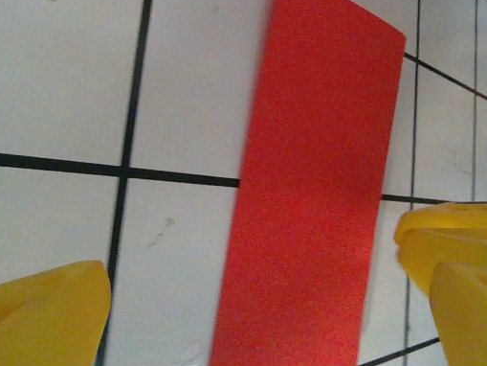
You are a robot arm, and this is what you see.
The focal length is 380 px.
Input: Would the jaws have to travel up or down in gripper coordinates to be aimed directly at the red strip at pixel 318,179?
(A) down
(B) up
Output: A
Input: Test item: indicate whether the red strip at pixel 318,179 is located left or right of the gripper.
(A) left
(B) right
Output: B
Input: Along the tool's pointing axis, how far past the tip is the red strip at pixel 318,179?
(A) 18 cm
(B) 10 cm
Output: B
